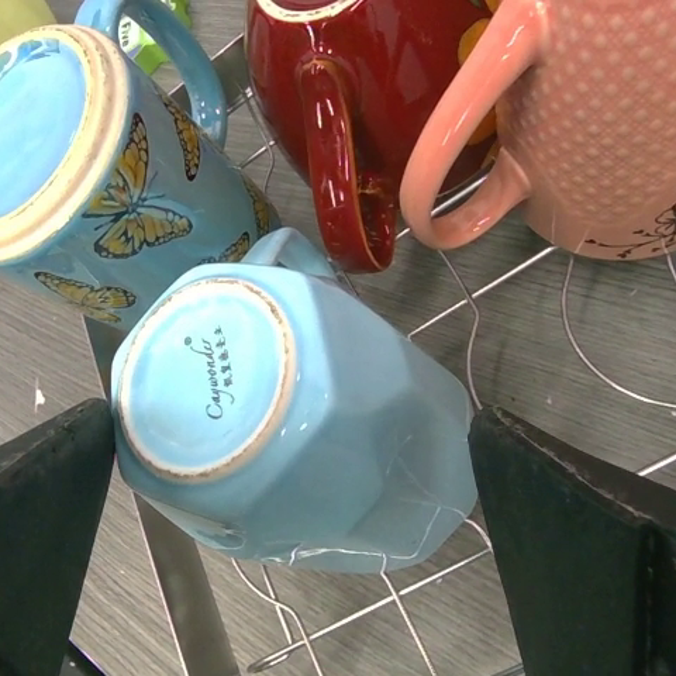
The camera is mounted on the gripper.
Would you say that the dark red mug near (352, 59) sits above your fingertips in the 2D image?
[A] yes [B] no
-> [A] yes
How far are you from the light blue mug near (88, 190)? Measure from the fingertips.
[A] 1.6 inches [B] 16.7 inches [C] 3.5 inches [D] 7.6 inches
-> [C] 3.5 inches
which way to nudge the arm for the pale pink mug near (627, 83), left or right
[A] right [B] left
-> [A] right
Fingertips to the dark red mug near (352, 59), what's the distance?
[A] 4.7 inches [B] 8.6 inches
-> [A] 4.7 inches
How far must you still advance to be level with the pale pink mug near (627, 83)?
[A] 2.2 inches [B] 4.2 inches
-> [A] 2.2 inches
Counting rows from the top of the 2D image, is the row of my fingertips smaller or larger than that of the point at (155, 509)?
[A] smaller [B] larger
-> [A] smaller
